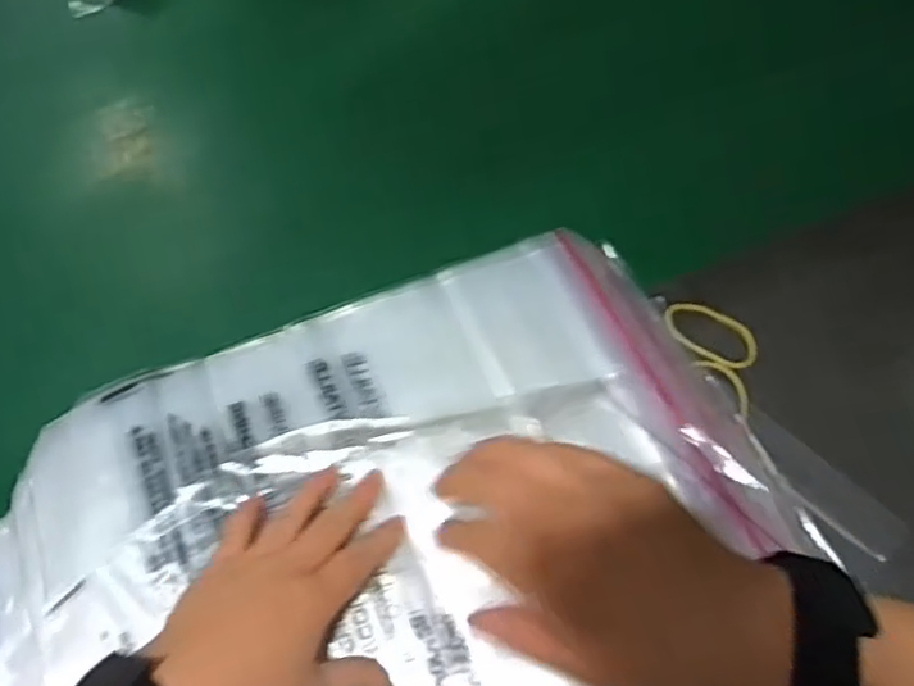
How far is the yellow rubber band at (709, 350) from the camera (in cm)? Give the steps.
Opposite edges: (665, 314), (758, 355)
Real size ≈ 6.5 cm
Size in pixels = √((758 - 665)² + (355 - 314)²) = 102 px
Focal length ≈ 800 px
Depth = focal length × real size / size in pixels = 800 × 6.5 / 102 = 51.0 cm
